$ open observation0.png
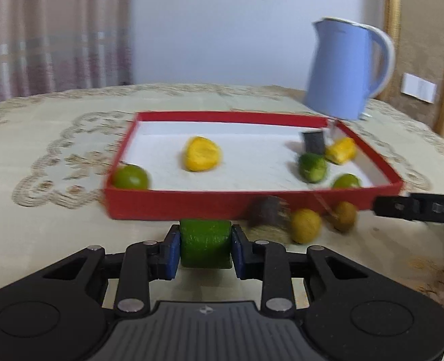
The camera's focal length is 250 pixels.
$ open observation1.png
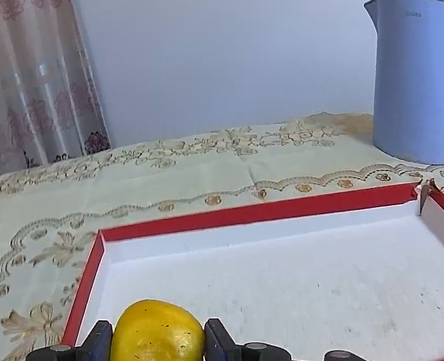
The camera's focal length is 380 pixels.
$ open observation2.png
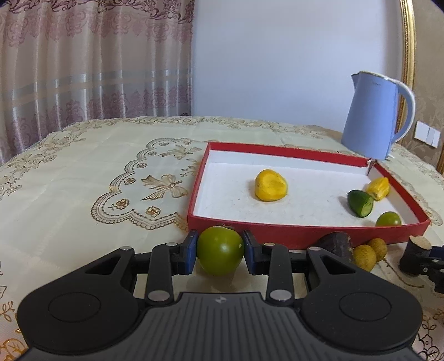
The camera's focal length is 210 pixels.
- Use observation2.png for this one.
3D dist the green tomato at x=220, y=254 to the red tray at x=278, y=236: 69mm
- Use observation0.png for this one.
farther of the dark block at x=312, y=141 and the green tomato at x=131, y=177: the dark block
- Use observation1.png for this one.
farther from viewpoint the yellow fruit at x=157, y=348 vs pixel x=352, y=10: pixel x=352, y=10
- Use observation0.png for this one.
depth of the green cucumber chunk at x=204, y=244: 130mm
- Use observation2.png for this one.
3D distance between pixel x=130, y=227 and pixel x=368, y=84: 596mm
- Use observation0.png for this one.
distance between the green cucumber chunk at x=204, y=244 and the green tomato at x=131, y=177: 110mm
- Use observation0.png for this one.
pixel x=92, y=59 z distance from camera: 1018mm
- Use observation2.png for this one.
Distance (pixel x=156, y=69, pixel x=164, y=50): 127mm
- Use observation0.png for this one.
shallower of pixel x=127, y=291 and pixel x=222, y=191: pixel x=127, y=291
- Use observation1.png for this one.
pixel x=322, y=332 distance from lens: 237mm
